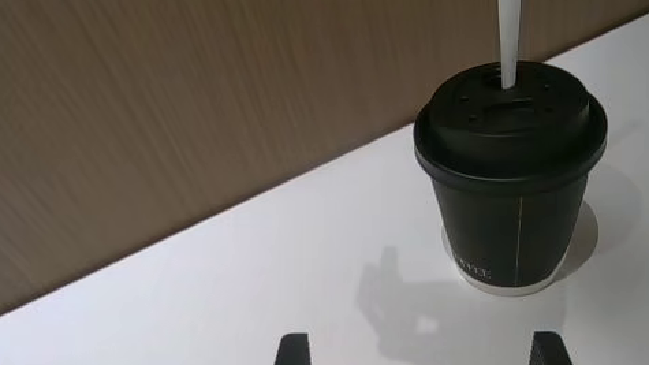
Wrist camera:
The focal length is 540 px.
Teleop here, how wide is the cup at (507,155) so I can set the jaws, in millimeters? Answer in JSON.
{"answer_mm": 90}

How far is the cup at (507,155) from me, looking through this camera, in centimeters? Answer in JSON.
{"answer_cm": 23.3}

